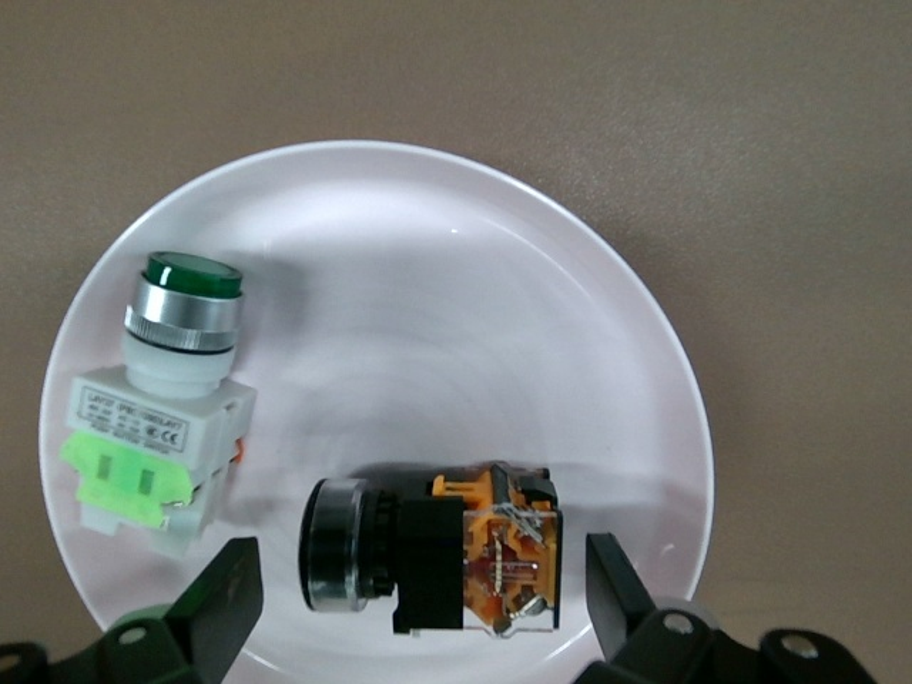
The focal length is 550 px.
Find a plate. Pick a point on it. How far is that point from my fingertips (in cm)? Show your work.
Where the fingertips would meet: pixel (422, 545), depth ≈ 16.4 cm
Plate: pixel (438, 317), depth ≈ 15.5 cm
Forward = object depth − fingertip depth = 15.5 − 16.4 = -0.9 cm
Right of the fingertips ≈ 0.5 cm
Down from the fingertips ≈ -6.7 cm
Distance = √(forward² + right² + down²) = √((-0.9)² + 0.5² + (-6.7)²) = 6.8 cm
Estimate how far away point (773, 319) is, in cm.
15.1
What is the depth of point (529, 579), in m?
0.141
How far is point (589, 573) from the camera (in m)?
0.145
